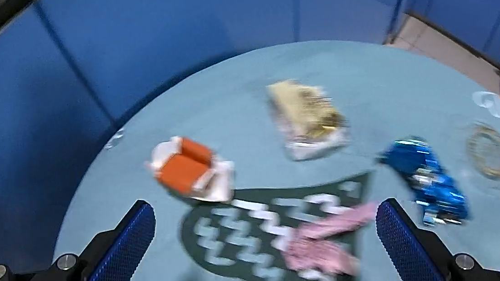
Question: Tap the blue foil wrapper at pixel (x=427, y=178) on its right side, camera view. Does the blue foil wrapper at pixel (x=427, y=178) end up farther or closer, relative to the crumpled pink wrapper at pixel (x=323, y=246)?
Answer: closer

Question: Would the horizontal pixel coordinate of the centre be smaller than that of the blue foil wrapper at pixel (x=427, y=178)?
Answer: yes

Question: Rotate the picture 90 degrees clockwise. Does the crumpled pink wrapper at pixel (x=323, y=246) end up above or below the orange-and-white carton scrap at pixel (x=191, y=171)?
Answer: below

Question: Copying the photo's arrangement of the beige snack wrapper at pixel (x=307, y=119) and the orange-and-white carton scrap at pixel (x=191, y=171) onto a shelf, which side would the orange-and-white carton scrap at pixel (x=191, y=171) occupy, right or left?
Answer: left

